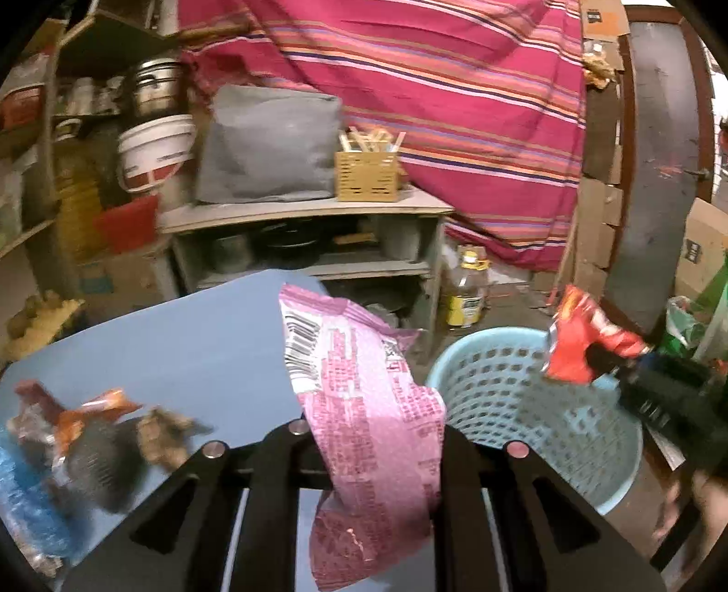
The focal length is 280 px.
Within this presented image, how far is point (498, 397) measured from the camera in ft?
1.153

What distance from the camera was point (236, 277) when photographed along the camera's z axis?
2.578 ft

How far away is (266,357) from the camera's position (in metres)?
0.301

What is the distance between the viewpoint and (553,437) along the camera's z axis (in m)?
0.298

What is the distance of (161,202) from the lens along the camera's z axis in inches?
28.18

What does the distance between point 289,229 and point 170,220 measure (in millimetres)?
373

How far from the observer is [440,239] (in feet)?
2.420

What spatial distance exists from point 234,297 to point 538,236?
54.03 inches

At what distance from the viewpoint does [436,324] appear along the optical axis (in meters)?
1.154

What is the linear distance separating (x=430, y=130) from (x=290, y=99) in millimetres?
530

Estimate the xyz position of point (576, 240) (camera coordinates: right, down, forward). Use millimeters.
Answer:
(1145, -306, 1189)

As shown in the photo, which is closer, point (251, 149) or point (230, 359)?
point (230, 359)

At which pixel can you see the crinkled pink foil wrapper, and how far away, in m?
[363, 411], 0.074 m

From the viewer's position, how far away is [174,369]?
27.4 centimetres

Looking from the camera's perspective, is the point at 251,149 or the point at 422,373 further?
the point at 422,373

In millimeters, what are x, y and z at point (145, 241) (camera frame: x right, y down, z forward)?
(-613, -154, 608)

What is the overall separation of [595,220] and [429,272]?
1.194 metres

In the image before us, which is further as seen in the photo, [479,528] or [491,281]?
[491,281]

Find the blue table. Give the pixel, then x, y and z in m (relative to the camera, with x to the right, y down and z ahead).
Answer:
[202, 347], at (-0.204, 0.064, 0.312)
